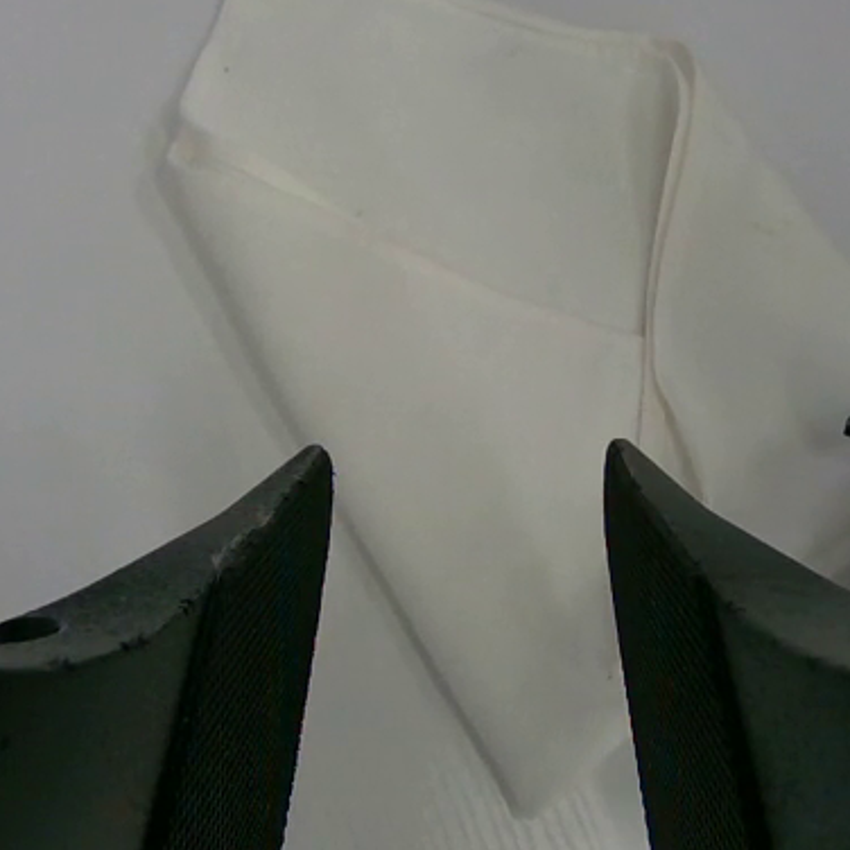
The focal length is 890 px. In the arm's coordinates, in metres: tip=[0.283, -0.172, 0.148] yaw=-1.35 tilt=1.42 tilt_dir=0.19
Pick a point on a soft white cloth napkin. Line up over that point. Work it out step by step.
Soft white cloth napkin: pixel (498, 245)
Spot straight below the gripper: (359, 642)
Gap right in the picture ≈ 0.043 m
Gap up in the picture ≈ 0.150 m
Picture right, in the arm's axes = (cos(yaw), sin(yaw)) = (cos(-1.35), sin(-1.35)) = (0.219, -0.976)
Picture up, in the arm's axes = (-sin(yaw), cos(yaw)) = (0.976, 0.219)
Move = gap right * picture right + gap up * picture up = 0.043 * (0.219, -0.976) + 0.150 * (0.976, 0.219) = (0.156, -0.009) m
New position = tip + move = (0.283, -0.172) + (0.156, -0.009) = (0.439, -0.181) m
Length of the move = sqrt(0.156^2 + (-0.009)^2) = 0.156 m
Lined up already (within 0.02 m)? 0.156 >= 0.02, so no
